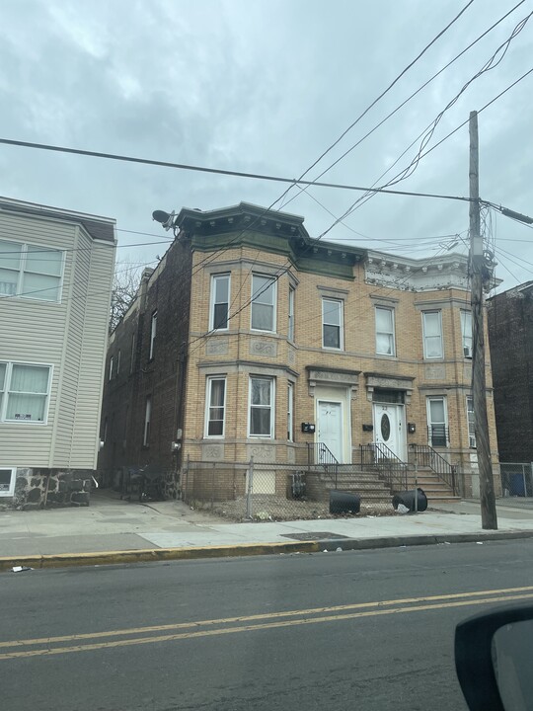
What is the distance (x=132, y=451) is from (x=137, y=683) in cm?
2047

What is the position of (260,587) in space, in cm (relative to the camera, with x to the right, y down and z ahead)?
(-8, 272, 679)

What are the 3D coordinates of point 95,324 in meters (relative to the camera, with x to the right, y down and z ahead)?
(-5.11, -0.93, 17.22)

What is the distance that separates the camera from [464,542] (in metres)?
11.0

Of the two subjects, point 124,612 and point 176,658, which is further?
point 124,612

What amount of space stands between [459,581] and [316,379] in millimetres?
12353

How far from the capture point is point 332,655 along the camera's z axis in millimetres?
4387

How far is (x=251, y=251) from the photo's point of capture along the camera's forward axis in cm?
1819

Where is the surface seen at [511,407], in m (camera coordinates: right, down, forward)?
(11.22, 2.37, 26.41)

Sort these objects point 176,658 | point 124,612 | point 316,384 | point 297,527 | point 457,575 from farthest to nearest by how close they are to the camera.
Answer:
point 316,384, point 297,527, point 457,575, point 124,612, point 176,658

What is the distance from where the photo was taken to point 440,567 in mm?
8070

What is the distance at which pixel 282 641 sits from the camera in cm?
472

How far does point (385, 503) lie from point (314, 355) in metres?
5.50

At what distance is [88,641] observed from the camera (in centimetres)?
467

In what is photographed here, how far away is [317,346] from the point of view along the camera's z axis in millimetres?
19750

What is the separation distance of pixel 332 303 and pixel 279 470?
6573mm

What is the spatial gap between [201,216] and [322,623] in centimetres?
1489

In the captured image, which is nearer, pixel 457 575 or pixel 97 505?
pixel 457 575

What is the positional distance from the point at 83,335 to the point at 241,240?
5.61 metres

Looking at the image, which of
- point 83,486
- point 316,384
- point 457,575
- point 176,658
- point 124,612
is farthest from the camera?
point 316,384

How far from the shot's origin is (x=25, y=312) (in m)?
15.8

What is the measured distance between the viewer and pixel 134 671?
4.02 m

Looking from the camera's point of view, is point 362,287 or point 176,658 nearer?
point 176,658
